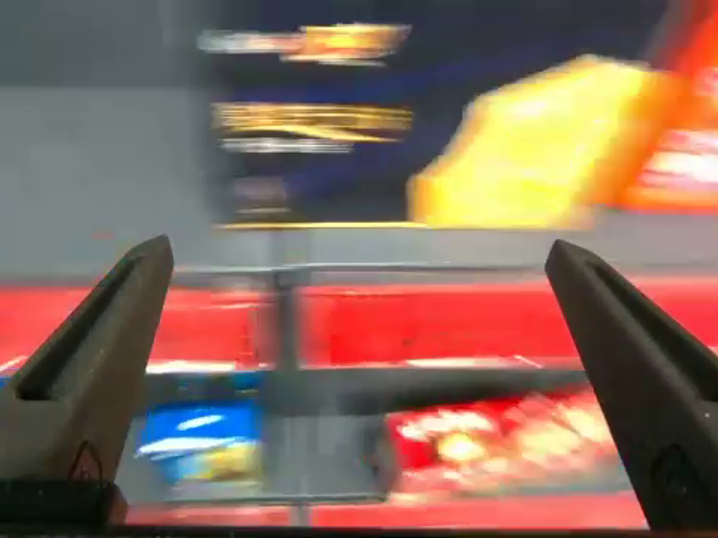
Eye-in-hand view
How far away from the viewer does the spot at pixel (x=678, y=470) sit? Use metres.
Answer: Approx. 0.080 meters.
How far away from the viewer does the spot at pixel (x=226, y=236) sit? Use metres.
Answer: Approx. 0.216 meters.
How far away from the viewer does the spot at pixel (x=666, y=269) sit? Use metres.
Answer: Approx. 0.220 meters.
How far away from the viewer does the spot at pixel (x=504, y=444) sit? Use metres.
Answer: Approx. 0.461 meters.
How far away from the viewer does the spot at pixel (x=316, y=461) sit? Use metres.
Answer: Approx. 0.516 meters.
